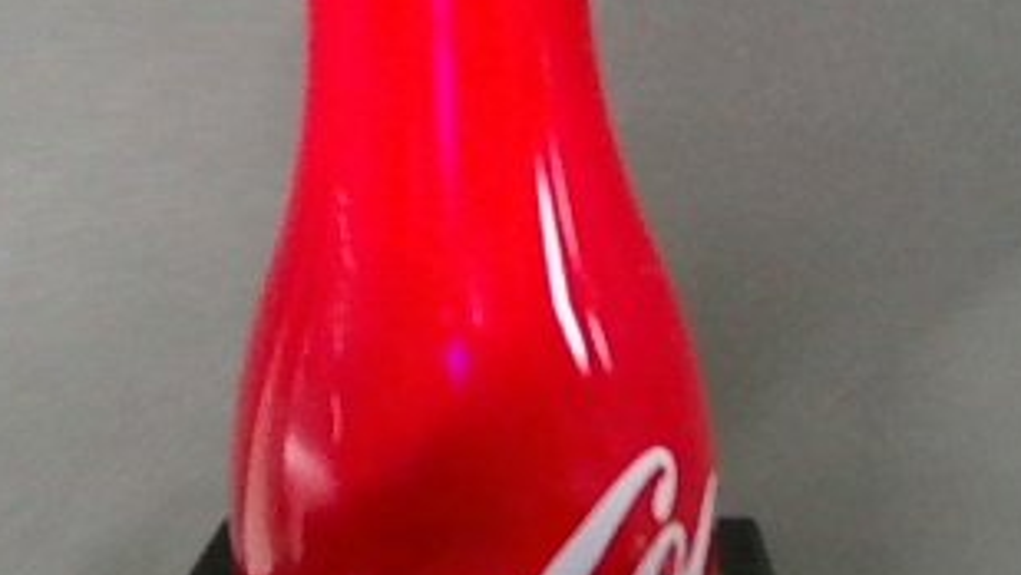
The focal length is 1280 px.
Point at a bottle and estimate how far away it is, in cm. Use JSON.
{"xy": [477, 454], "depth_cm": 11.2}
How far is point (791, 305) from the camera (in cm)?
21.6
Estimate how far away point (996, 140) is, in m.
0.21
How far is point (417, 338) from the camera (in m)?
0.11
